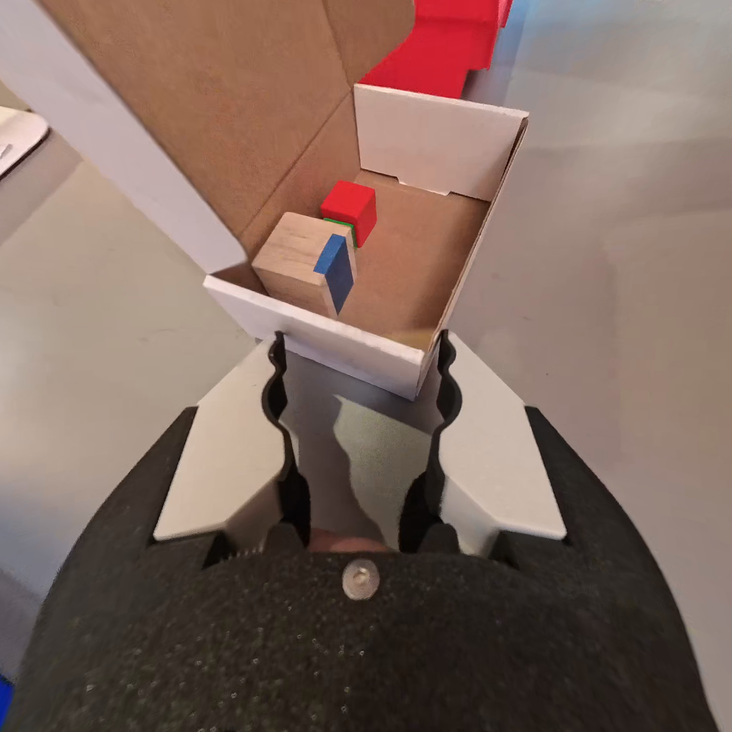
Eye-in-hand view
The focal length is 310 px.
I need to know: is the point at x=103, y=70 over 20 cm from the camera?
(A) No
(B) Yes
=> (A) No
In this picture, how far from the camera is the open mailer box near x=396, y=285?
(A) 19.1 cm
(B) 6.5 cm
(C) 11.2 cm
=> (A) 19.1 cm
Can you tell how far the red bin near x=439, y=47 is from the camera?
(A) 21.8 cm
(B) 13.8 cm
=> (A) 21.8 cm
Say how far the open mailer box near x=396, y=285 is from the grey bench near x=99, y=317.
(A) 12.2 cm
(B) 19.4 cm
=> (B) 19.4 cm
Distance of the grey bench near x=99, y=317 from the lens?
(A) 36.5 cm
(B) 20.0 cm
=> (B) 20.0 cm
